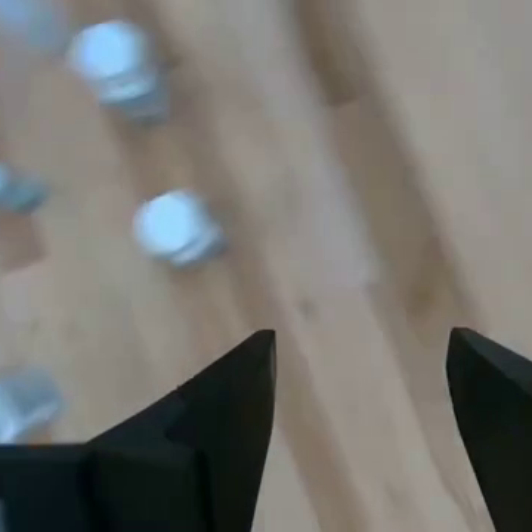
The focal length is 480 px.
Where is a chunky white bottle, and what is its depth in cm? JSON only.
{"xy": [11, 405], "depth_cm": 34.9}
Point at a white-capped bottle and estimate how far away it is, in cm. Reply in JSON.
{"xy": [179, 234], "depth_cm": 32.7}
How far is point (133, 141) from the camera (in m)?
0.412
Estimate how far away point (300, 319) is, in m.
0.411
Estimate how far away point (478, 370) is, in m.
0.088
